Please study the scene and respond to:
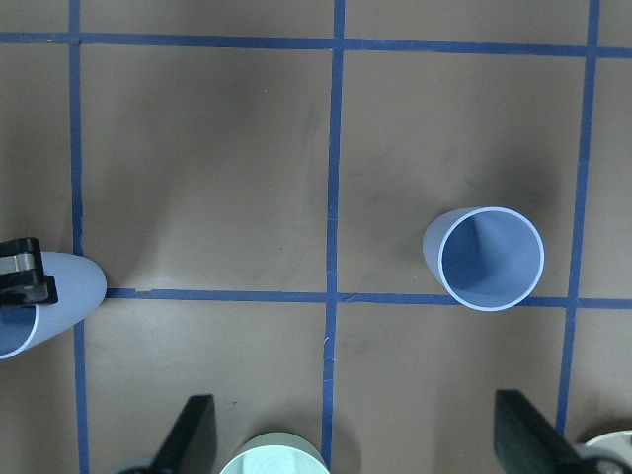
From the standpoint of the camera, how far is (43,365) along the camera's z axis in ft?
1.483

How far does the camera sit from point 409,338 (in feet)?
1.483

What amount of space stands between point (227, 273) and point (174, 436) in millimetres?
329

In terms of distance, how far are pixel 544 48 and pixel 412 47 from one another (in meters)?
0.122

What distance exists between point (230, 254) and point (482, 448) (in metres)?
0.321

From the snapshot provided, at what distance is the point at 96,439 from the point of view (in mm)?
461

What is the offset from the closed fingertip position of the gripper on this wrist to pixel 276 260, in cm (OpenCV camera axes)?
(-5.2, -3.5, 28.2)

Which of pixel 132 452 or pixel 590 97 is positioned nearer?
pixel 590 97

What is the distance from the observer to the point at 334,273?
0.444 metres

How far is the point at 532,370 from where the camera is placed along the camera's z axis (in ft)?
1.498

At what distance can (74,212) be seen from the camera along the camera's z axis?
435 mm

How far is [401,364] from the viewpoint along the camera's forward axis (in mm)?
455

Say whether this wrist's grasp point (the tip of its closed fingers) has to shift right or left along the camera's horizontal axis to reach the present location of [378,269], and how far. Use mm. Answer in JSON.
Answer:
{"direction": "right", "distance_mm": 47}

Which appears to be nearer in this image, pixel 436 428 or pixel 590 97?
pixel 590 97

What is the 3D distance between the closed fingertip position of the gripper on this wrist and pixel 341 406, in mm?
320

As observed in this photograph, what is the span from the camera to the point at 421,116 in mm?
428

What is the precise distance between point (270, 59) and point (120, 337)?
11.87 inches

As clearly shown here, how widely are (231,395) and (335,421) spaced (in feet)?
0.351

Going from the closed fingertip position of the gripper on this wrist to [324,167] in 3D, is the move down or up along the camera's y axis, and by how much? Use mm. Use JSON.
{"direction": "up", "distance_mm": 123}

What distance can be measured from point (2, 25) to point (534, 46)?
19.20 inches

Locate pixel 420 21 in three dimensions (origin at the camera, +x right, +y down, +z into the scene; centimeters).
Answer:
(9.3, -19.7, 41.8)

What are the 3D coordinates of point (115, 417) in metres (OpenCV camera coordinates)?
(-0.203, 0.180, 0.459)

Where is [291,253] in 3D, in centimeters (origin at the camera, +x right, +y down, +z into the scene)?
(-2.5, 1.6, 44.1)

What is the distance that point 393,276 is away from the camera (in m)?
0.445
